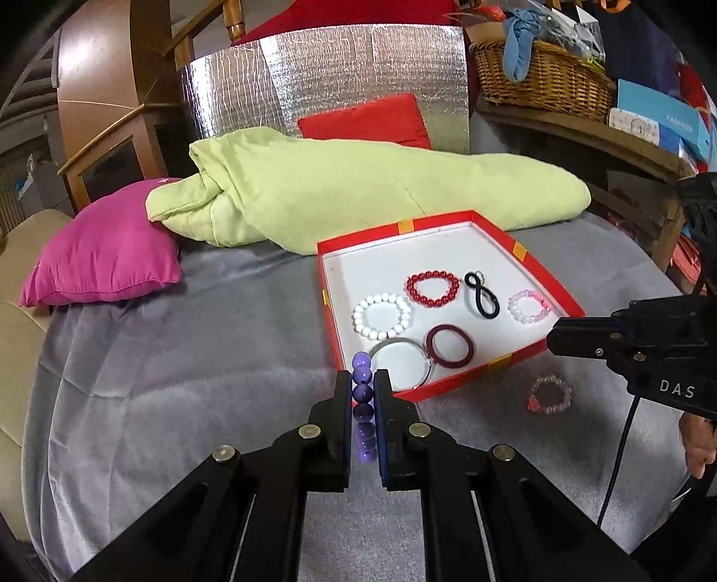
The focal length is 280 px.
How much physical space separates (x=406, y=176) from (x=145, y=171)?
774 mm

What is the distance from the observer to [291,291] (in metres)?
0.373

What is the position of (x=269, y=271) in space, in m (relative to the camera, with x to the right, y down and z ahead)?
(-0.144, -0.057, 0.426)

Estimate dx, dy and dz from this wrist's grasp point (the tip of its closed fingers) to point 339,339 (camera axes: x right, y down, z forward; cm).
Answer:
(-2.0, 0.0, 15.9)

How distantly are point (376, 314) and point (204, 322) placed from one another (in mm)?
249

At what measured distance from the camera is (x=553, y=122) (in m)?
0.473

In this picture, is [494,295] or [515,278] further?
[515,278]

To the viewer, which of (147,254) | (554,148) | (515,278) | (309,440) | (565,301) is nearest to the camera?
(309,440)

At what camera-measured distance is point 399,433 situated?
0.078 meters

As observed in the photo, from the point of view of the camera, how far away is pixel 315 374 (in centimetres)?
26.5

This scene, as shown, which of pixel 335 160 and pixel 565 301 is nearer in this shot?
pixel 565 301

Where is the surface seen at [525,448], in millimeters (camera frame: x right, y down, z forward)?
(137, 116, 173)

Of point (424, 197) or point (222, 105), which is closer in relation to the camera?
point (424, 197)

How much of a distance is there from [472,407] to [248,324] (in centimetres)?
27.7

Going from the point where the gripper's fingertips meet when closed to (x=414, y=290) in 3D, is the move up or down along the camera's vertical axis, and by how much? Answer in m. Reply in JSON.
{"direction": "up", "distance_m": 0.055}

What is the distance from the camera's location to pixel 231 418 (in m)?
0.232

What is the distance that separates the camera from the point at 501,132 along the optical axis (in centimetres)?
86.1

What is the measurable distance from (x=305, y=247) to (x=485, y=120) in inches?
38.85

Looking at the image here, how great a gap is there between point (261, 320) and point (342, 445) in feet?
0.939

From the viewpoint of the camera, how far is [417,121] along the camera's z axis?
75.2cm

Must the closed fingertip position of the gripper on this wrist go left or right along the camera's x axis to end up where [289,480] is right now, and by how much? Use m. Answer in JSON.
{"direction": "left", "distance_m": 0.017}

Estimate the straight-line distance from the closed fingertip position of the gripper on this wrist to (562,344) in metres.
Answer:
0.128

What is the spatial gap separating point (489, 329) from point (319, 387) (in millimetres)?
184

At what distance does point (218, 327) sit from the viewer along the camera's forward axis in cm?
34.0

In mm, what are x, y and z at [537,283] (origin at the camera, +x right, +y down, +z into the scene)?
(229, -30, 297)

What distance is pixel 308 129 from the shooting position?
76.8 cm

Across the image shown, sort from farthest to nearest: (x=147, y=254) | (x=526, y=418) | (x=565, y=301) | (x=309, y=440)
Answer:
(x=147, y=254)
(x=565, y=301)
(x=526, y=418)
(x=309, y=440)
